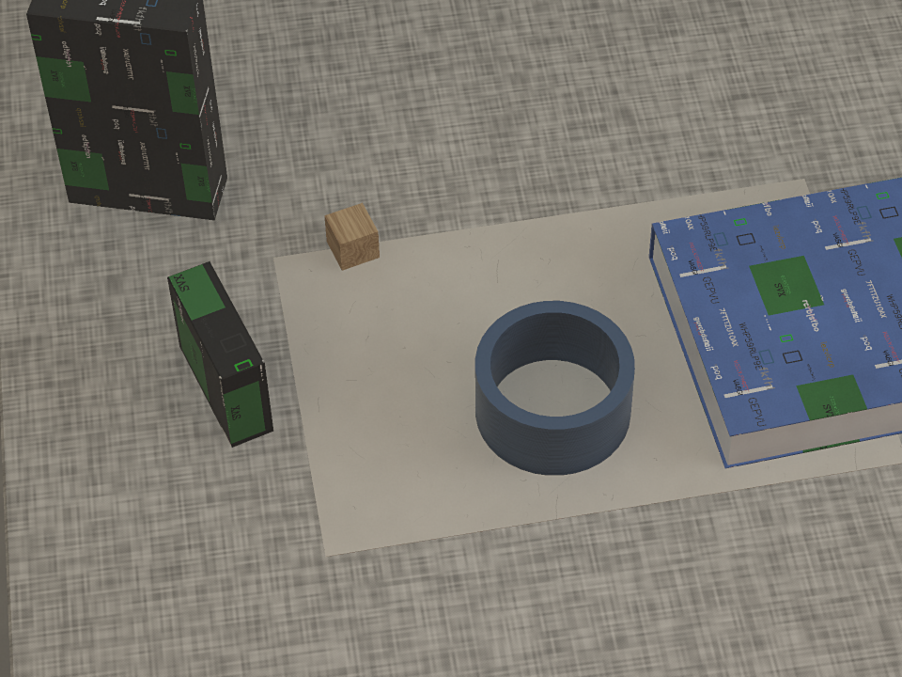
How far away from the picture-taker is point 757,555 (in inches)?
51.69

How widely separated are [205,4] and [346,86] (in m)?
0.13

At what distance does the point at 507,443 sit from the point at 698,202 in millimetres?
239

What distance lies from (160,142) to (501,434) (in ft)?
0.94

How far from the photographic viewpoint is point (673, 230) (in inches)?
55.68

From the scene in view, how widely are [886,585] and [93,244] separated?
1.779ft

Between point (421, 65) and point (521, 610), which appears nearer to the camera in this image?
point (521, 610)

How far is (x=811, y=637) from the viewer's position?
1.28 meters

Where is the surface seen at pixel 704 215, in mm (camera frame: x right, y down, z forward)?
(158, -77, 1421)

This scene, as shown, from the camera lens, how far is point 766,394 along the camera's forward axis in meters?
1.34

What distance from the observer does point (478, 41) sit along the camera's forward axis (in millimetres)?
1563

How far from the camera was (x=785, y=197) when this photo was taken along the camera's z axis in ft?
4.84

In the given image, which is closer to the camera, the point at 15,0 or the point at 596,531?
the point at 596,531

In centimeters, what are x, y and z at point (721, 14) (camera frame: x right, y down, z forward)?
(18.7, -22.4, 157.6)

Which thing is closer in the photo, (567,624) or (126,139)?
(567,624)

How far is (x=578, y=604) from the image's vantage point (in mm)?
1295

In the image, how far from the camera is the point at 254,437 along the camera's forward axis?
136.4 centimetres

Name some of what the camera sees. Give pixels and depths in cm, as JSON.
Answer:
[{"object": "cube", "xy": [351, 236], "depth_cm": 142.6}]
